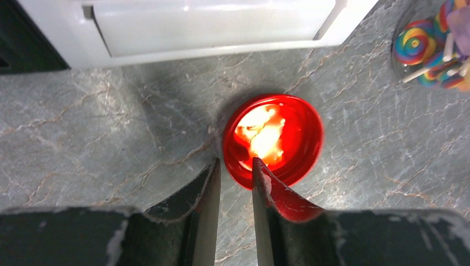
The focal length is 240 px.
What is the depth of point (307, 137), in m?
0.16
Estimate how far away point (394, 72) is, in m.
0.17
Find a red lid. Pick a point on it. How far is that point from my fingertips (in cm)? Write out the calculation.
Where the fingertips would meet: at (235, 163), depth ≈ 14.9 cm
Red lid: at (273, 132), depth ≈ 15.6 cm
Forward = object depth - fingertip depth = 15.6 - 14.9 = 0.7 cm
Right of the fingertips ≈ 2.5 cm
Down from the fingertips ≈ -1.9 cm
Total distance = sqrt(forward^2 + right^2 + down^2) = sqrt(0.7^2 + 2.5^2 + (-1.9)^2) = 3.2 cm
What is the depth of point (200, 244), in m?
0.07
